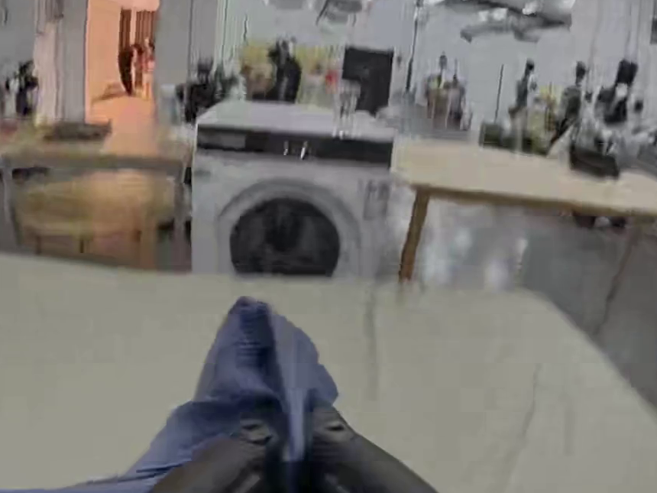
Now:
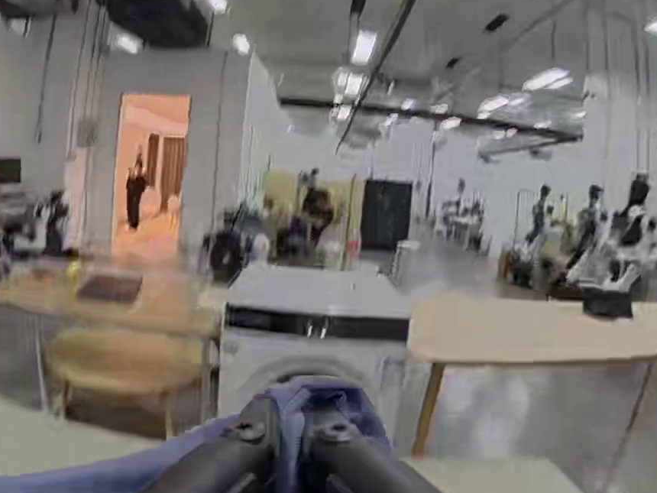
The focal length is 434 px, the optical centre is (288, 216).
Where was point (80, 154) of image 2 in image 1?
[49, 29]
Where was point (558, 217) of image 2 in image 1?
[542, 94]
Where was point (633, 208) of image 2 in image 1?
[620, 86]
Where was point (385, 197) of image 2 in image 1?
[365, 68]
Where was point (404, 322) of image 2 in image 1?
[387, 147]
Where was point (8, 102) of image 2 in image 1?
out of view
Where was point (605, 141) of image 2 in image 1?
[594, 26]
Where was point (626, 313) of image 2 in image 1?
[612, 175]
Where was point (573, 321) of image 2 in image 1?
[558, 177]
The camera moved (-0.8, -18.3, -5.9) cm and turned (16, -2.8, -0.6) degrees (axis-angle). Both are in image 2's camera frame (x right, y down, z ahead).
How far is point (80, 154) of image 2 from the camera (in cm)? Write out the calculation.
Match in image 1: (49, 29)
Lens distortion: too large to triangulate
Depth by eye ≈ 578.2 cm
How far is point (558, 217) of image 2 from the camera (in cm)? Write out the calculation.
Match in image 1: (542, 94)
Lens distortion: too large to triangulate
Depth by eye ≈ 572.2 cm
